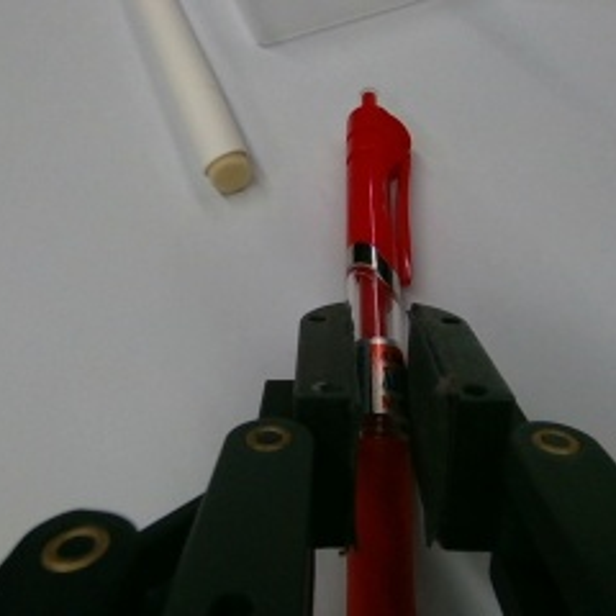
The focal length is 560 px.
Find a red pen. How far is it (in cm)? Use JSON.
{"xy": [378, 137], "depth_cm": 12.5}
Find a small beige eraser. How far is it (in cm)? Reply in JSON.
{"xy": [229, 168], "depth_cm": 13.9}
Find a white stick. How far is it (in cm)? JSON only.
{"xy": [193, 83], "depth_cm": 15.5}
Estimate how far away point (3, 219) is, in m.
0.147
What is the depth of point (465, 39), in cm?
16.7
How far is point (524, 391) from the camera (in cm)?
11.3
